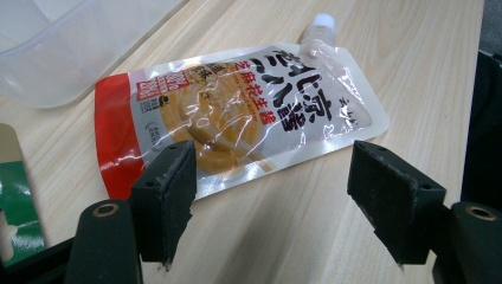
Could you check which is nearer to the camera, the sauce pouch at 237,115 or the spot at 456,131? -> The sauce pouch at 237,115
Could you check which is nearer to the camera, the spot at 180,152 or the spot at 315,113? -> The spot at 180,152
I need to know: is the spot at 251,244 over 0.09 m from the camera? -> Yes
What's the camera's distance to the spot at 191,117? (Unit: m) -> Roughly 0.134 m
